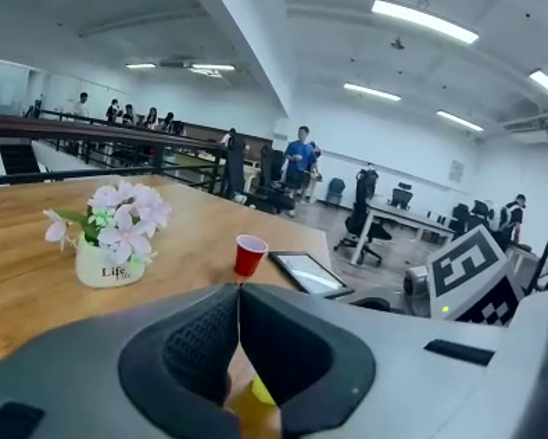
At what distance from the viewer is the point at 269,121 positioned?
509.0cm

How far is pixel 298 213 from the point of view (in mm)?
4354

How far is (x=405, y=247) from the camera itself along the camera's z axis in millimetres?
4085

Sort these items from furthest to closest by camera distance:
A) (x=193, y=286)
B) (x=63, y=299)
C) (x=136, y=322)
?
1. (x=193, y=286)
2. (x=63, y=299)
3. (x=136, y=322)

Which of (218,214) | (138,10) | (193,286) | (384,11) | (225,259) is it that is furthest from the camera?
(138,10)

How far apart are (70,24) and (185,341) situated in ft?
22.716

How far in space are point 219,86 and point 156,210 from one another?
5829 mm

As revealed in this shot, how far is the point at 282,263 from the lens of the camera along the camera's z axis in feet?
1.937

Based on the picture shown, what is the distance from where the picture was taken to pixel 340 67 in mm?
3991

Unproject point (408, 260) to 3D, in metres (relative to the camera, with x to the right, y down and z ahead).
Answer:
(2.324, 0.751, 3.466)

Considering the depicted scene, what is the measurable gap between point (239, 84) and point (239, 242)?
5.660 metres

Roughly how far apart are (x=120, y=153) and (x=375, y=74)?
560.2cm

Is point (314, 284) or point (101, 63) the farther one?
point (101, 63)

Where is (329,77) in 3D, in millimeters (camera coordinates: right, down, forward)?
(1519, -3474, 4534)

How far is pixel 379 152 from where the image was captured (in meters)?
5.214

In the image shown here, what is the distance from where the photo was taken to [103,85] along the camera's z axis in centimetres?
394.1

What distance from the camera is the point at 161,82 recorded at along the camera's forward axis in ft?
15.258

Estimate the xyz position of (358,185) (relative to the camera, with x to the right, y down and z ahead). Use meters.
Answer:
(1.156, -0.435, 2.797)

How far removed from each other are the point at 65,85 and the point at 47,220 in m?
6.164

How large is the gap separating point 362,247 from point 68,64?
7448mm

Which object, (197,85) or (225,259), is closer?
(225,259)

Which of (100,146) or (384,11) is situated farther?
(100,146)

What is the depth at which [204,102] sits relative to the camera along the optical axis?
4.895 m
